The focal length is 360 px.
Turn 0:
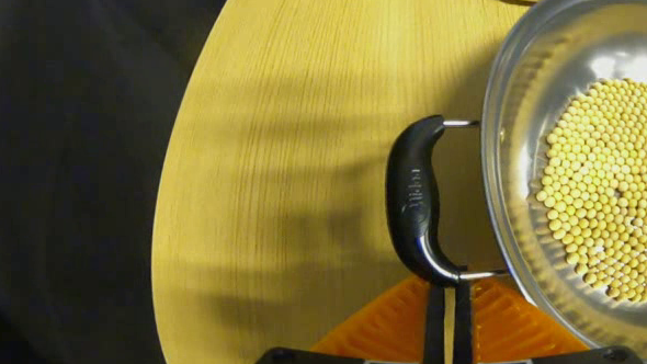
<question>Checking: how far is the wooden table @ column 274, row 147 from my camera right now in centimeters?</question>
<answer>It's 23 cm away.</answer>
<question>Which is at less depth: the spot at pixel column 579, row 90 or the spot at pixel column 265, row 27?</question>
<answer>That would be the spot at pixel column 579, row 90.</answer>
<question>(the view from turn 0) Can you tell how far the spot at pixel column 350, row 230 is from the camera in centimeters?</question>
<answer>The spot at pixel column 350, row 230 sits about 20 cm away.</answer>
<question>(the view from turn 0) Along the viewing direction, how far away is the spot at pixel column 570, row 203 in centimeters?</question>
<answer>Estimated at 17 cm.</answer>
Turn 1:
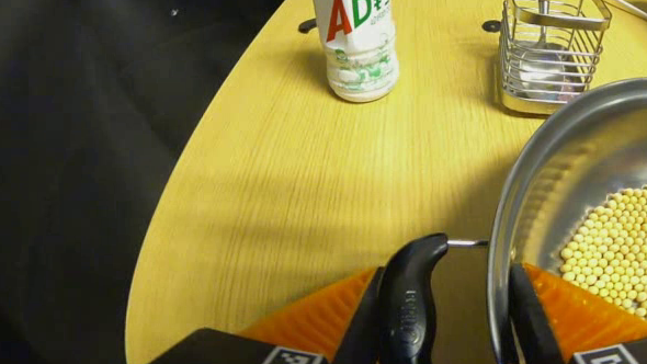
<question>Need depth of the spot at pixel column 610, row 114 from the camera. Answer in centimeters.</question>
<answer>14 cm or so.</answer>
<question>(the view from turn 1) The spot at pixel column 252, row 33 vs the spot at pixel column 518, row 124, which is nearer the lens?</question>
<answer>I'd say the spot at pixel column 518, row 124.</answer>
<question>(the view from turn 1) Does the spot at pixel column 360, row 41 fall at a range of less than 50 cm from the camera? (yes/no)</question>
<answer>Yes</answer>
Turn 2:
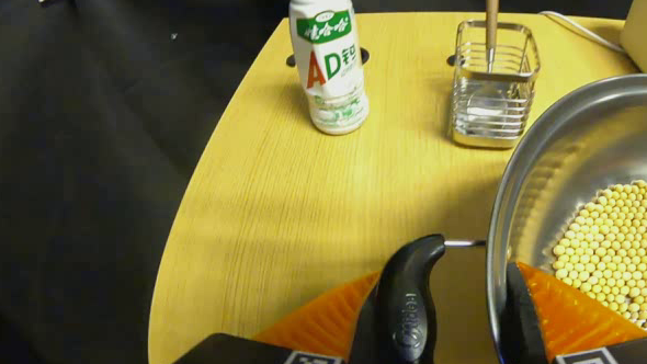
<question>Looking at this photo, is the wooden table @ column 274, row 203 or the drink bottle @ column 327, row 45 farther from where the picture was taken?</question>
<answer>The wooden table is deeper.</answer>
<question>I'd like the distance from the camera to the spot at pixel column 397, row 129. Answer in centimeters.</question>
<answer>Its depth is about 35 cm.</answer>
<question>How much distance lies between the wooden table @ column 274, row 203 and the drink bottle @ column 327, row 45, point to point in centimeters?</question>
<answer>~16 cm</answer>
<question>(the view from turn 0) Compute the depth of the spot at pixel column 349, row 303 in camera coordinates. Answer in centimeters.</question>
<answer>Roughly 19 cm.</answer>
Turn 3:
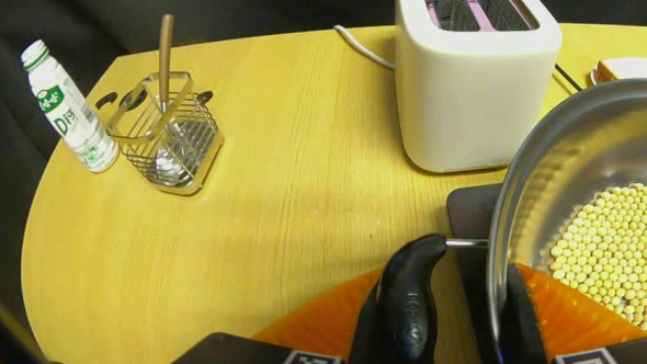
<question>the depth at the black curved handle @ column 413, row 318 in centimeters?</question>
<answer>It's about 11 cm away.</answer>
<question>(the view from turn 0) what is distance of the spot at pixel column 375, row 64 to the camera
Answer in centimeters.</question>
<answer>Estimated at 24 cm.</answer>
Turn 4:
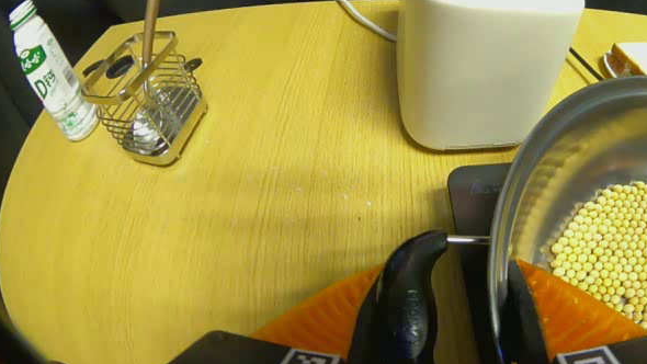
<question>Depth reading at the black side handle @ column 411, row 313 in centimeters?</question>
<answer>Looks like 11 cm.</answer>
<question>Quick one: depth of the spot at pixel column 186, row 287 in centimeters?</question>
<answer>Roughly 27 cm.</answer>
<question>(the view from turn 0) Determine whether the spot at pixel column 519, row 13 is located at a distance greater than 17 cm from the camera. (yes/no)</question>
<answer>Yes</answer>
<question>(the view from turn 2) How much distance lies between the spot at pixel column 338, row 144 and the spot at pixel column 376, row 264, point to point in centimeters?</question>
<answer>About 14 cm.</answer>
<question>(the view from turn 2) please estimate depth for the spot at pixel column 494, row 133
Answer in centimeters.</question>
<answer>Roughly 30 cm.</answer>
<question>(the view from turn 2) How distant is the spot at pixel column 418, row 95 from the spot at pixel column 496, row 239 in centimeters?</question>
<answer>Around 29 cm, point to point.</answer>
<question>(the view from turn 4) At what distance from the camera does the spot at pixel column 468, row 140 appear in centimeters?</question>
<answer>26 cm or so.</answer>
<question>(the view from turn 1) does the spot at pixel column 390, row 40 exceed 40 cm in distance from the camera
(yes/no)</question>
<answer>No</answer>
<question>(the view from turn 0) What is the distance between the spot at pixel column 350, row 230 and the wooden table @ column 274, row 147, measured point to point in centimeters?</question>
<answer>roughly 8 cm</answer>
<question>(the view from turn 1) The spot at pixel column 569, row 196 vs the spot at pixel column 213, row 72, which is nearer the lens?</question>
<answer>The spot at pixel column 569, row 196, by the look of it.</answer>
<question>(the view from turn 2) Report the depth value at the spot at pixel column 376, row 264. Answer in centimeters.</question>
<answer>The depth is 26 cm.</answer>
